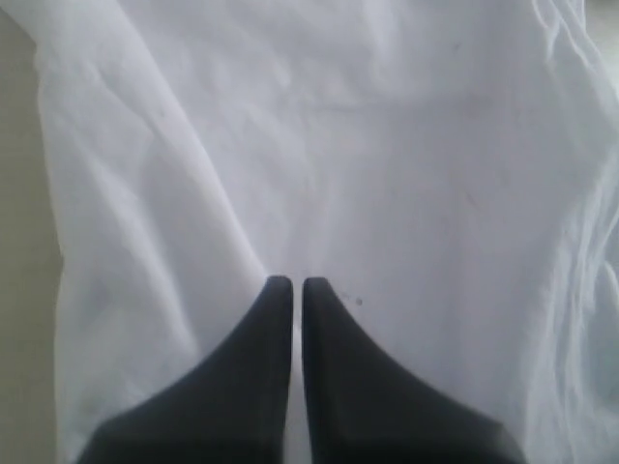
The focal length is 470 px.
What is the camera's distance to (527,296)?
0.253 metres

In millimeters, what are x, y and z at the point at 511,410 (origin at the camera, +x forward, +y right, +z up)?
(240, 102, -100)

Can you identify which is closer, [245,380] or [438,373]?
[245,380]

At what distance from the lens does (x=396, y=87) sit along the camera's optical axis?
252mm

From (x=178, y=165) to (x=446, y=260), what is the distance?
145mm

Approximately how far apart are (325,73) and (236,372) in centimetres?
19.1

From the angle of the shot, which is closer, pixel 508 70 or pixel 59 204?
pixel 59 204

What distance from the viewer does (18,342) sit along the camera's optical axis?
6.88 inches

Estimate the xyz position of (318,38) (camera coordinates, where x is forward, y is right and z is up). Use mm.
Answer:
(236, 6, 85)

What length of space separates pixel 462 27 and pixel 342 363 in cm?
25.3

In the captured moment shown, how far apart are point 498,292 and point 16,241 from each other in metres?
0.224

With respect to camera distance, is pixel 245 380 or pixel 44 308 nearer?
pixel 245 380

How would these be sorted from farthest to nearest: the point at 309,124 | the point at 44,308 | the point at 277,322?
1. the point at 309,124
2. the point at 44,308
3. the point at 277,322

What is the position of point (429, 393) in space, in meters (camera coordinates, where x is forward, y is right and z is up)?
(0.065, 0.017, -0.025)

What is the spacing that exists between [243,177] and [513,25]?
0.196 metres

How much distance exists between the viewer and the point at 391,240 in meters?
0.246

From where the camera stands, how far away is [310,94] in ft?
0.774

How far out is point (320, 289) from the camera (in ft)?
0.346

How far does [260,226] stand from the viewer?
21.9cm

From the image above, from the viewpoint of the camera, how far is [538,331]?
0.820 feet

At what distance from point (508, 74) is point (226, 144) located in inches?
7.00

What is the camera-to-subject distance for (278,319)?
91 millimetres

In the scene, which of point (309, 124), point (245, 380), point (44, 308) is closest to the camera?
point (245, 380)
